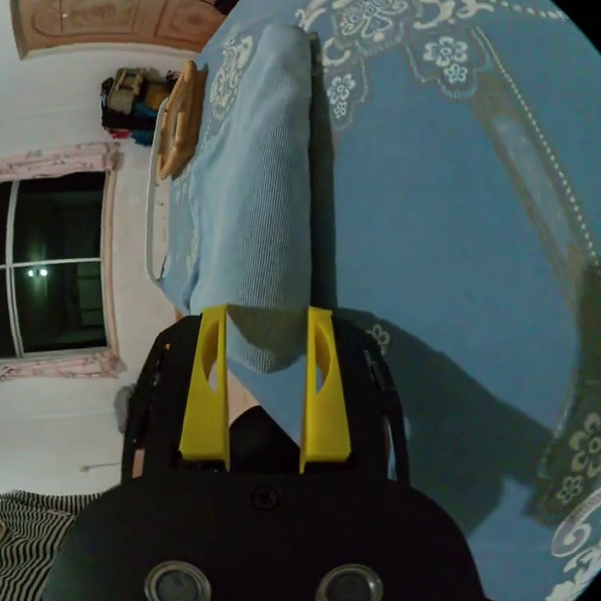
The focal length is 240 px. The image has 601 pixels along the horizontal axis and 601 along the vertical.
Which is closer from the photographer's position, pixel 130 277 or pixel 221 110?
pixel 221 110

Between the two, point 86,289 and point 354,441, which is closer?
point 354,441

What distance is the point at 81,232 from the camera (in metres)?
2.303

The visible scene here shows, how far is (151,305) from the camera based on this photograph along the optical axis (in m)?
2.853

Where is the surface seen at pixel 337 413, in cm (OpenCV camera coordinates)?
(1.3, 3.6, 7.1)

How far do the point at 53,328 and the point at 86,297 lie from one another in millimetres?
733

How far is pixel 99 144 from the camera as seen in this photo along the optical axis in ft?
6.537

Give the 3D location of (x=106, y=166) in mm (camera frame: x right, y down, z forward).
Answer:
(-2417, -1819, 2127)

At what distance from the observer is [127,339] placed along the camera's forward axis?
106.27 inches

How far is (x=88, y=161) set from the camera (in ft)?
6.424

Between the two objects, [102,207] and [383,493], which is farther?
[102,207]

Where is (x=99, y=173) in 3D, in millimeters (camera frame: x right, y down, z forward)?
(-2658, -1825, 2237)

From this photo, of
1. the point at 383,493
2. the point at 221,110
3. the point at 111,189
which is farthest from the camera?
the point at 111,189

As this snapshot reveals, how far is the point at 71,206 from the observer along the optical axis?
212.7 cm

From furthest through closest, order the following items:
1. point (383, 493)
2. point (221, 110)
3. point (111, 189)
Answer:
point (111, 189) → point (221, 110) → point (383, 493)

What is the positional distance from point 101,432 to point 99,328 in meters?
1.555

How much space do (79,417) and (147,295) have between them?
209.3 centimetres

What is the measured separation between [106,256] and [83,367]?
1575 mm

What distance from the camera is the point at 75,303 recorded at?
7.883ft

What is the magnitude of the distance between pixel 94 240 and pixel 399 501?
383.1 centimetres

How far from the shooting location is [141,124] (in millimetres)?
1979

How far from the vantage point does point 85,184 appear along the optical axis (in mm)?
2162

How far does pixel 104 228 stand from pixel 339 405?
358.7 cm
